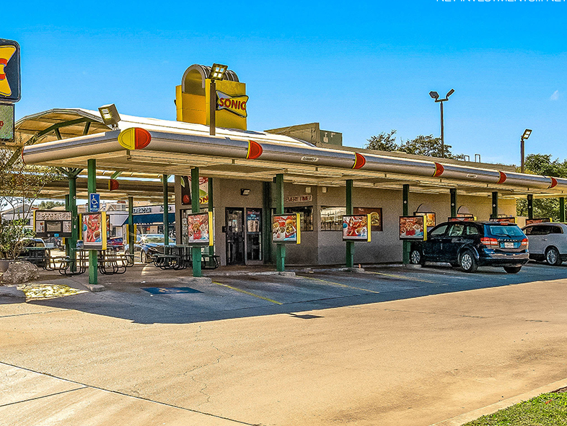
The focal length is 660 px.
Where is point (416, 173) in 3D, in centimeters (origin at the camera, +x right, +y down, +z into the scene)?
(469, -140, 2383)

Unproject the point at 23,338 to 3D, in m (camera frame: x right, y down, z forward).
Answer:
(-4.26, 2.07, 10.57)

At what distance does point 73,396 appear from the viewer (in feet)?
23.1

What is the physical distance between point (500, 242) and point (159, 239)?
21.0 meters

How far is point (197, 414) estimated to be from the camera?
6404mm

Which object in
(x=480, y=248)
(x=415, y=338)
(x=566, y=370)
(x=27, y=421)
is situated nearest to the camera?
(x=27, y=421)

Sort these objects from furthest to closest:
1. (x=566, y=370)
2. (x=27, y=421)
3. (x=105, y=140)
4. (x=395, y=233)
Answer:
1. (x=395, y=233)
2. (x=105, y=140)
3. (x=566, y=370)
4. (x=27, y=421)

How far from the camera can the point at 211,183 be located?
24719 mm

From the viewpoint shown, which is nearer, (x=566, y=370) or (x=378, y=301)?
(x=566, y=370)

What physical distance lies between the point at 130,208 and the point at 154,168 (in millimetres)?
12631

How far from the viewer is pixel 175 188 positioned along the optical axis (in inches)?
1053

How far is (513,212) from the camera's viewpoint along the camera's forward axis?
40.0 meters

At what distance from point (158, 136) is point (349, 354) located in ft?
25.7

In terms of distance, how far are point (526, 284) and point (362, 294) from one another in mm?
5961

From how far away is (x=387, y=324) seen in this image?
1216 centimetres

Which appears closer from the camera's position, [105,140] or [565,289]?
[105,140]

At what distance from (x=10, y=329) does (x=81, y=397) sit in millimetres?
5217

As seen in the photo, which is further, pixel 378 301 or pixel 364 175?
pixel 364 175

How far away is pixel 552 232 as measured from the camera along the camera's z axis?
93.4 ft

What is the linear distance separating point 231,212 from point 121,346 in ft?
53.4

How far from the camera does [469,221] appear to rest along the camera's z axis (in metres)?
25.0

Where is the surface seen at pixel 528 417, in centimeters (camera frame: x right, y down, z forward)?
(205, 171, 576)

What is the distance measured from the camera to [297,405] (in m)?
6.76
